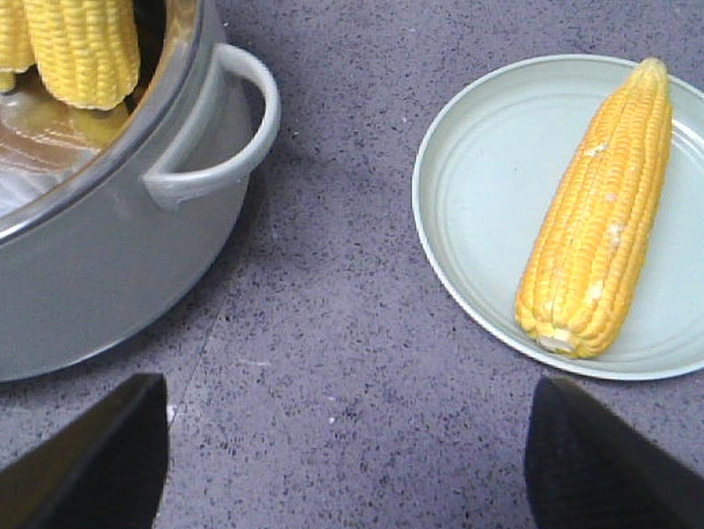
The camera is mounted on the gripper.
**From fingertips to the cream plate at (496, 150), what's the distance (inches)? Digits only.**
11.8

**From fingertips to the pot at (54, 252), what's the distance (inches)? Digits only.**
6.8

